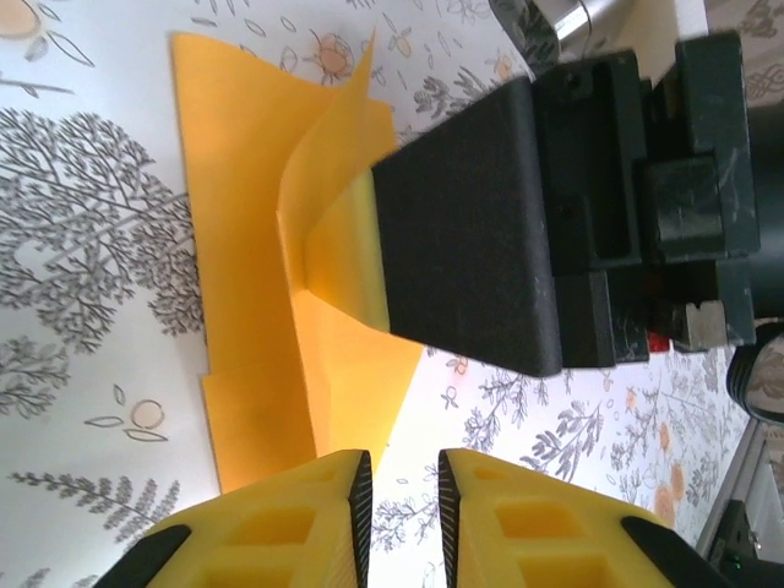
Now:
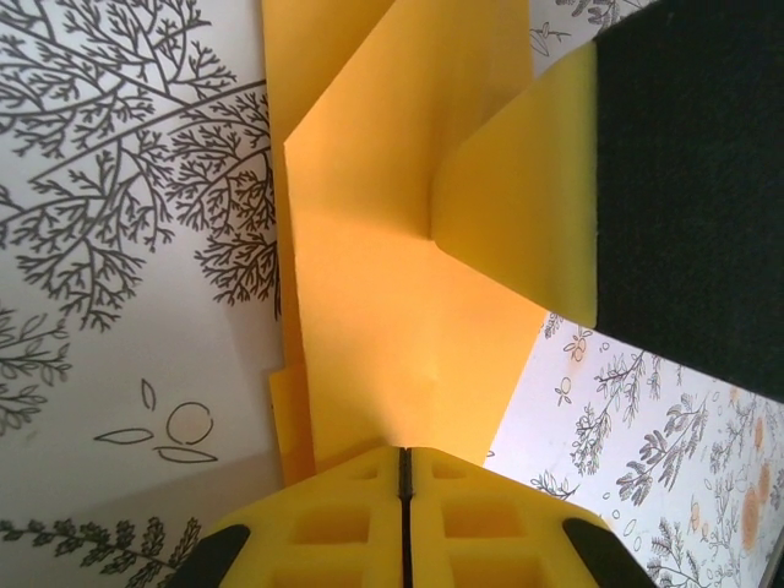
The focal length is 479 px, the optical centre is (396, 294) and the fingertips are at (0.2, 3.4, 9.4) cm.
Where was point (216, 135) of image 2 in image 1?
[160, 228]
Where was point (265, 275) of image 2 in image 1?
[197, 316]
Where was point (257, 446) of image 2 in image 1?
[196, 429]
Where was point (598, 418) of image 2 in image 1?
[486, 419]
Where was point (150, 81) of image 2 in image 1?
[116, 200]
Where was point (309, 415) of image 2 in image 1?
[232, 408]
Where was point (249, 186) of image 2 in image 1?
[184, 259]
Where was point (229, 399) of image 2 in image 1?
[174, 399]
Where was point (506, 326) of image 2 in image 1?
[390, 347]
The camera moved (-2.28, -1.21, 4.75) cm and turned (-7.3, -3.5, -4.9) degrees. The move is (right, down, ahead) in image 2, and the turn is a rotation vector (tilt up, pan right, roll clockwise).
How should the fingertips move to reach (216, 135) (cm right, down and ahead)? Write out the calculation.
Same point in image 1: (160, 228)
Lens distortion: small
Corrected for the turn = (160, 228) rotated by (7.3, 3.5, 4.9) degrees = (198, 148)
Shift in x = 198 - 216 = -18 px
Pixels from centre = 198 - 396 = -198 px
Depth = (focal length * move right - pixels from centre * move ahead) / shift = (479 * (-2.28) - (-198) * 4.75) / (-18) = (-1092.12 - (-940.5)) / (-18) = -151.62 / (-18) = 8.4 cm
Right of the camera = (x - centre x) * depth / focal length = (216 - 396) * 8.4 / 479 = -3.2 cm
Down from the camera = (y - centre y) * depth / focal length = (135 - 294) * 8.4 / 479 = -2.8 cm
Offset = (right, down, depth) - fingertips = (-3.2, -2.8, 8.4) - (0.2, 3.4, 9.4) = (-3.4, -6.2, -1.0) cm
Between the fingers? no
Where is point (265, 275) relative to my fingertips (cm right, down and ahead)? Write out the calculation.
Same point in image 1: (197, 316)
Lens distortion: small
Corrected for the turn = (197, 316) rotated by (7.3, 3.5, 4.9) degrees = (231, 240)
Shift in y = 240 - 275 = -35 px
Pixels from centre = 240 - 294 = -54 px
Depth = (focal length * move down - pixels from centre * move ahead) / shift = (479 * (-1.21) - (-54) * 4.75) / (-35) = (-579.59 - (-256.5)) / (-35) = -323.09 / (-35) = 9.2 cm
Right of the camera = (x - centre x) * depth / focal length = (265 - 396) * 9.2 / 479 = -2.5 cm
Down from the camera = (y - centre y) * depth / focal length = (275 - 294) * 9.2 / 479 = -0.4 cm
Offset = (right, down, depth) - fingertips = (-2.5, -0.4, 9.2) - (0.2, 3.4, 9.4) = (-2.7, -3.8, -0.2) cm
Between the fingers? no
